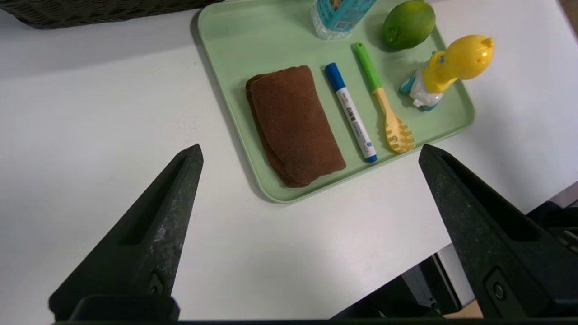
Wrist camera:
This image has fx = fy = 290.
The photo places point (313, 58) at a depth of 41cm.
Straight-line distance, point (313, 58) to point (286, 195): 20cm.
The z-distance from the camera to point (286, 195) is 35cm.
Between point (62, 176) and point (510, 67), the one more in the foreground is point (62, 176).
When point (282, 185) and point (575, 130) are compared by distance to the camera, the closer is point (282, 185).
